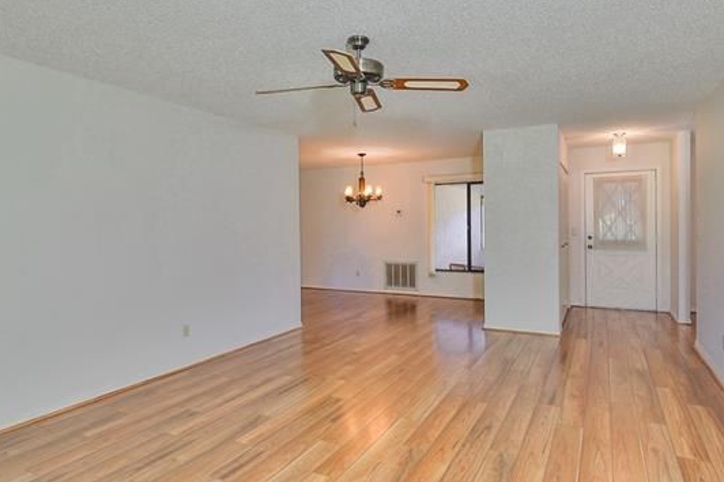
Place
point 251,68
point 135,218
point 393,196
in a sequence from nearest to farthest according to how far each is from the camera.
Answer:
1. point 251,68
2. point 135,218
3. point 393,196

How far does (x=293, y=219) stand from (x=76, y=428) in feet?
10.5

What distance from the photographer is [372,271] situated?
338 inches

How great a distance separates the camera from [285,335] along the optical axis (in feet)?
18.2

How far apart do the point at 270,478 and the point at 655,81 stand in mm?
3816

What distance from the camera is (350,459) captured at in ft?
8.84

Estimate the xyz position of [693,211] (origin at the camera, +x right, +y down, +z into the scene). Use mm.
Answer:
(3858, -393, 5702)

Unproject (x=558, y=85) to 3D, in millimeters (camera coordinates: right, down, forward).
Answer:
(1543, -1259, 3705)

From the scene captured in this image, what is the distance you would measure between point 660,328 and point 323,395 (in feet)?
13.8

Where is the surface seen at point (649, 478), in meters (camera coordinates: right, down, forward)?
(1.40, 1.14, 2.51)

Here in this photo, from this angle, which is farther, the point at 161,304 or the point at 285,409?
the point at 161,304

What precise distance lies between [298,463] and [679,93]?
4078mm

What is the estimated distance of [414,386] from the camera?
12.7 feet

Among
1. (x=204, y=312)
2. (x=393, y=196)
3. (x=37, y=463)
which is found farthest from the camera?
(x=393, y=196)

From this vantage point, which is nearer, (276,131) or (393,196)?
(276,131)

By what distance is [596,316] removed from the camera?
20.9 feet

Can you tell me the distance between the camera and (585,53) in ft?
9.89

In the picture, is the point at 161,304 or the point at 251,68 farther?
the point at 161,304

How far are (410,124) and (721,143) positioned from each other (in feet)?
8.88

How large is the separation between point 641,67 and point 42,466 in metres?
4.48

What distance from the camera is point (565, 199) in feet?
20.7

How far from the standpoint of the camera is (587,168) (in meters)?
6.77

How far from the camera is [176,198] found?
4199mm
